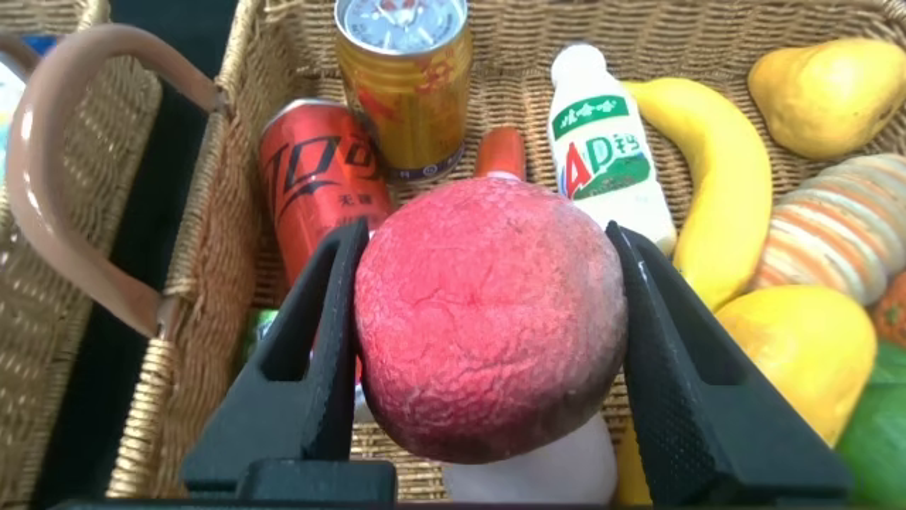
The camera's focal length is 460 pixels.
I'm curious how wide the red fruit is. Give it in inches. Leave out the unit. 2.4
From where this photo was taken, how far away is the cans? Give it in inches. Leave out the unit. 8.3
